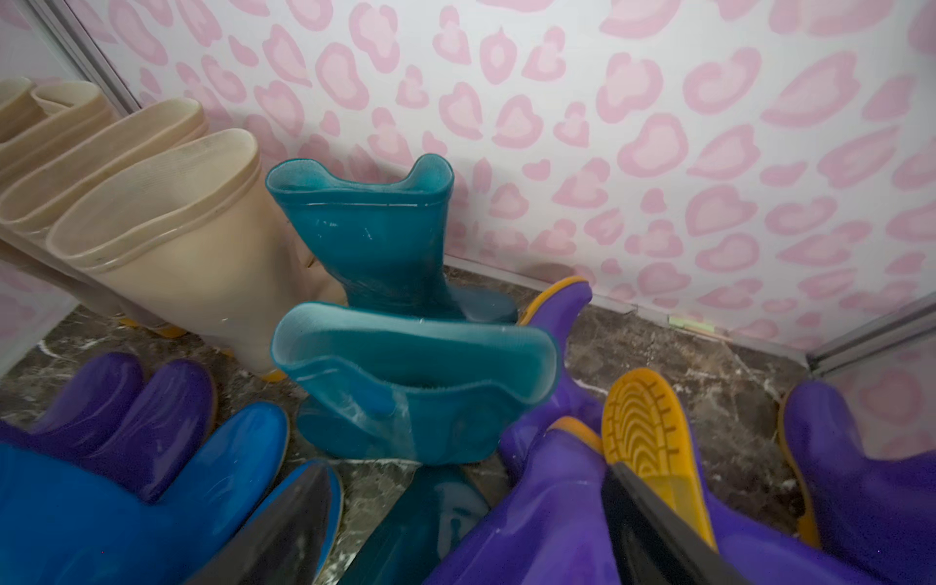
If the picture were flipped upside down, would the toppled teal boot at (417, 417) be below the purple boot at (554, 309)? -> No.
Pulling a blind down over this picture from the top, which disappears first: the purple boot at (554, 309) or the toppled teal boot at (417, 417)? -> The purple boot.
In a depth map from this camera where larger values mean farther, would the purple boot at (554, 309) have a smaller value than the toppled teal boot at (417, 417)? -> No.
From the camera's view, if the gripper moved a little rightward, would the space between it and the purple boot at (554, 309) get smaller or larger? -> Smaller.
